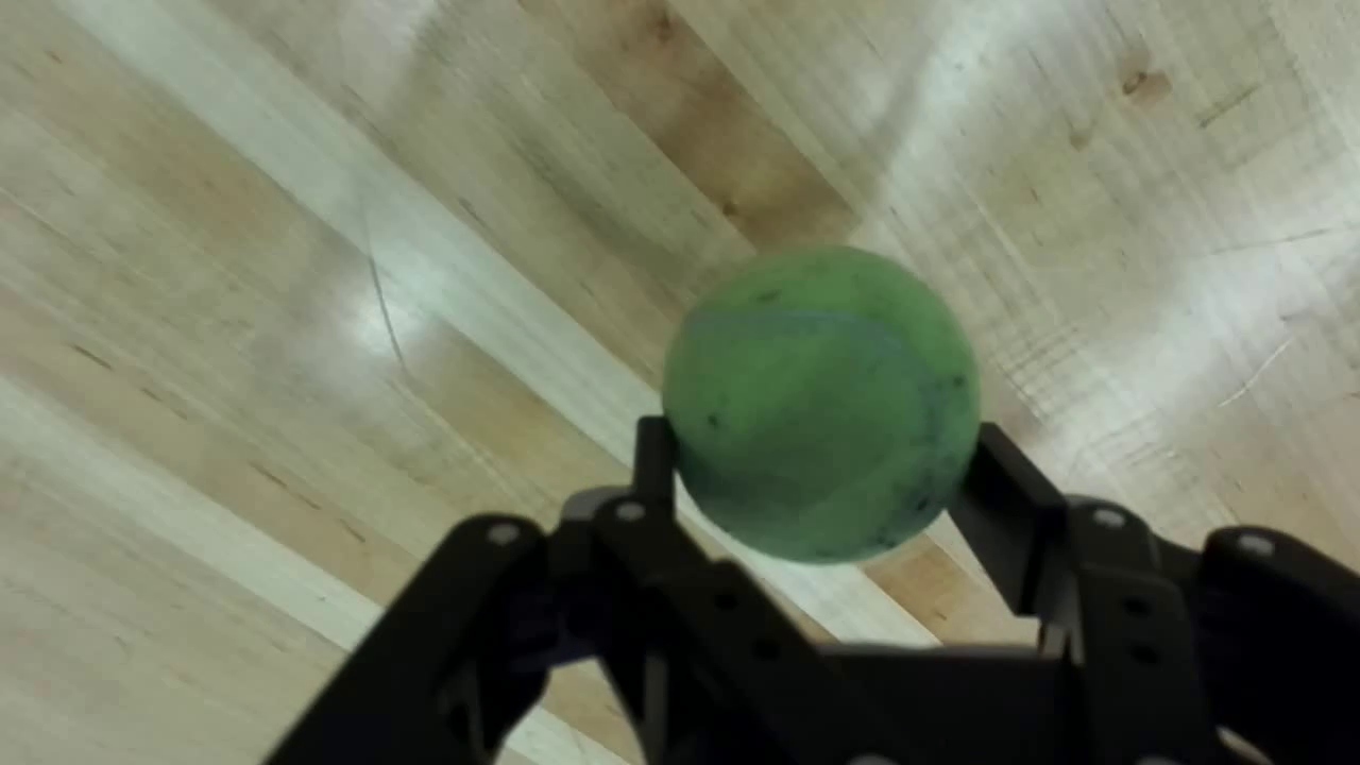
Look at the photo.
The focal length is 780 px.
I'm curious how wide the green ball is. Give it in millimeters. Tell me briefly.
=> 59 millimetres or so.
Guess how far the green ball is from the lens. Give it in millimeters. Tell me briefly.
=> Looks like 142 millimetres.
